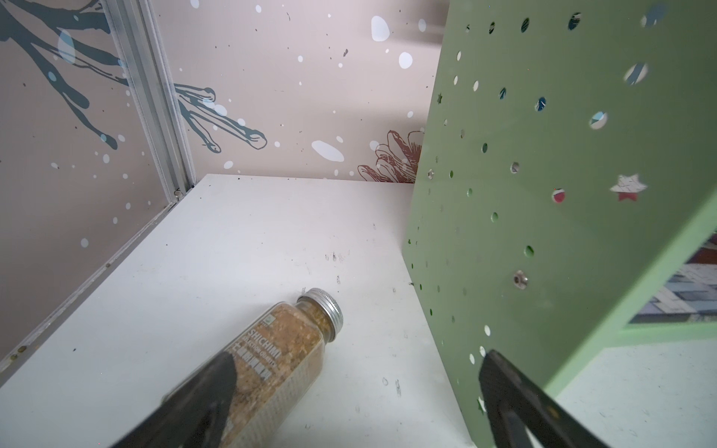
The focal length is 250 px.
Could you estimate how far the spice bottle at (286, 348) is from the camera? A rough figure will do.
~165 mm.
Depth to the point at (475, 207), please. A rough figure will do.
~171 mm.
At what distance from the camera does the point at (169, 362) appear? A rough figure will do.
~200 mm.
